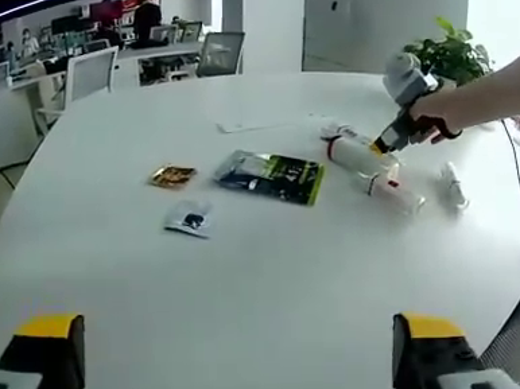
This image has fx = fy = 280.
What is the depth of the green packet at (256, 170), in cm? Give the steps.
Physical size ≈ 16.0 cm
Edge pixels: (222, 162), (318, 186)
Apparent size = sqrt((318 - 222)^2 + (186 - 162)^2) = 99 px
Depth = focal length * physical size / apparent size = 280 * 16.0 / 99 = 45.3 cm
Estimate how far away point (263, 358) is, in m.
0.205
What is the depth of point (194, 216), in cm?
36.0
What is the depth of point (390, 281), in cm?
26.3
